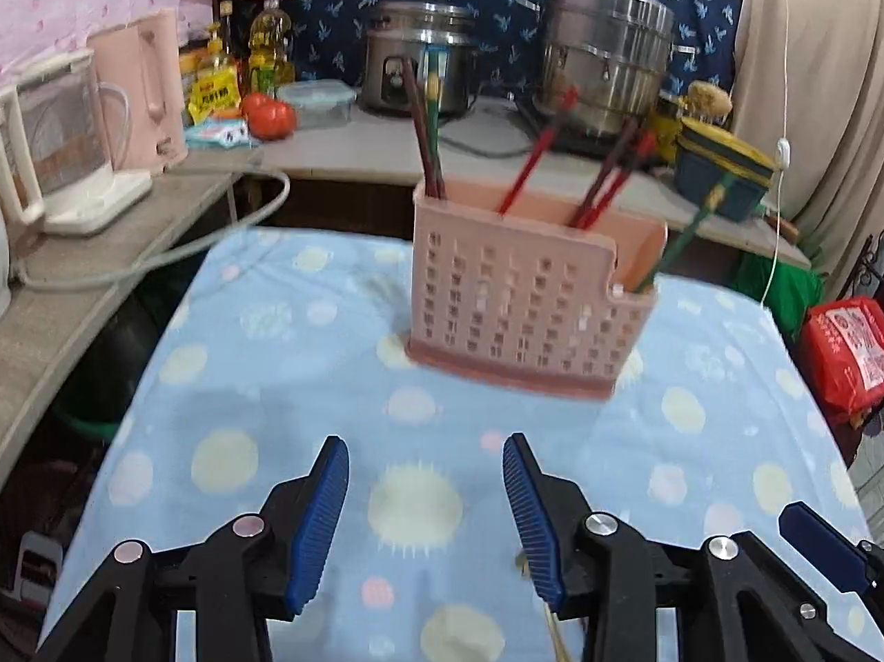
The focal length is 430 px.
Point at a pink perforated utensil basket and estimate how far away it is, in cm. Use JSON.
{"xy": [517, 301], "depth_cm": 29.6}
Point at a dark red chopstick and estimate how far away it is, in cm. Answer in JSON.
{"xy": [551, 129], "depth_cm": 27.8}
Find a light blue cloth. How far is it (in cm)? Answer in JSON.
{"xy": [417, 658], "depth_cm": 18.9}
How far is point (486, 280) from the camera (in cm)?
29.2
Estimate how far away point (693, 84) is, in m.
0.721
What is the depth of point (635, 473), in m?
0.286
